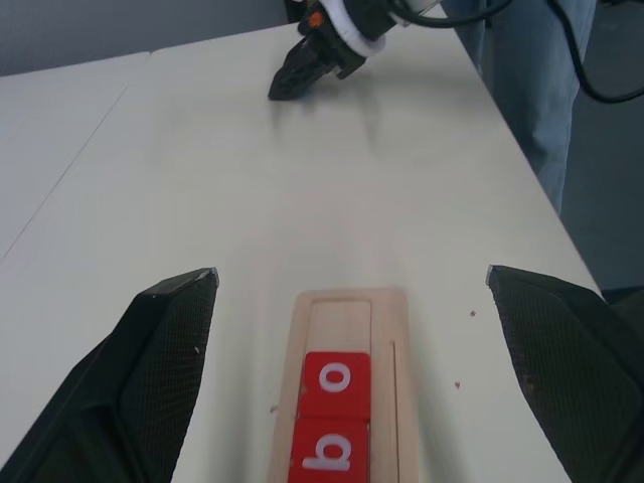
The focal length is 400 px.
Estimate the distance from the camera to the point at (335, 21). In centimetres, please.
The image puts the point at (335, 21) at a depth of 29.4 centimetres.
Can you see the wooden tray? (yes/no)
yes
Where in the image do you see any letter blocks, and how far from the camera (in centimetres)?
(335, 384), 15.8 centimetres
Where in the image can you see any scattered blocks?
I can't find the scattered blocks in this picture.
